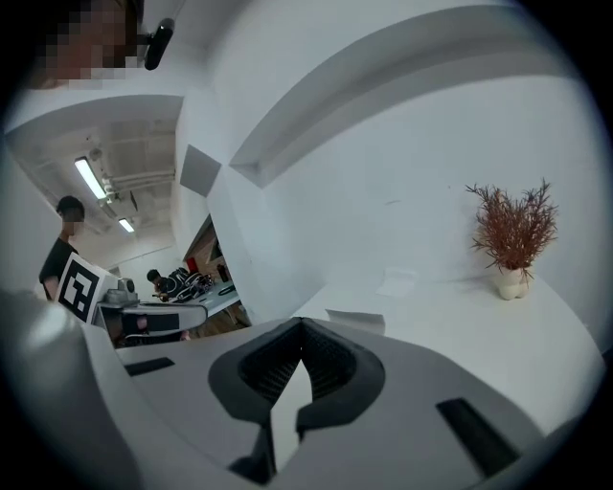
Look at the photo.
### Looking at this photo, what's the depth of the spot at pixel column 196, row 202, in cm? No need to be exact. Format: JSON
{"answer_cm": 128}

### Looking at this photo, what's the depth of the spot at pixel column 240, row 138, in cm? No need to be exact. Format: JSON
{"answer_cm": 51}

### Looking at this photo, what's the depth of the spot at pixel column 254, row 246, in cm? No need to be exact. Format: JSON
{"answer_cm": 68}

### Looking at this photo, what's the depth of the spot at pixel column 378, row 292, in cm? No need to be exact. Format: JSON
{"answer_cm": 45}

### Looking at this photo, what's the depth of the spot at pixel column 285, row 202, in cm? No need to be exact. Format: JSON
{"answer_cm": 67}

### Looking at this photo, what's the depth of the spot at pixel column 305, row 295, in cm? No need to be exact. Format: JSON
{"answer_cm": 78}

